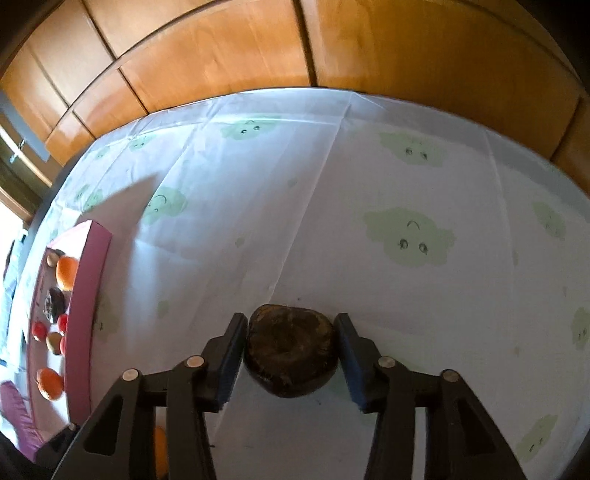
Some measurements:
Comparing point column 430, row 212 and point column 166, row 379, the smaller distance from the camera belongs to point column 166, row 379.
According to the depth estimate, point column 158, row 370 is 12.5cm from the camera.
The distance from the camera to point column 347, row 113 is 19.5cm.
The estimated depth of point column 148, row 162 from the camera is 23.0cm.
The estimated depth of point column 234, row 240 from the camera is 15.5cm.
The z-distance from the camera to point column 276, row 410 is 10.7cm.
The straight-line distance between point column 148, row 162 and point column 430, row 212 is 31.0cm.
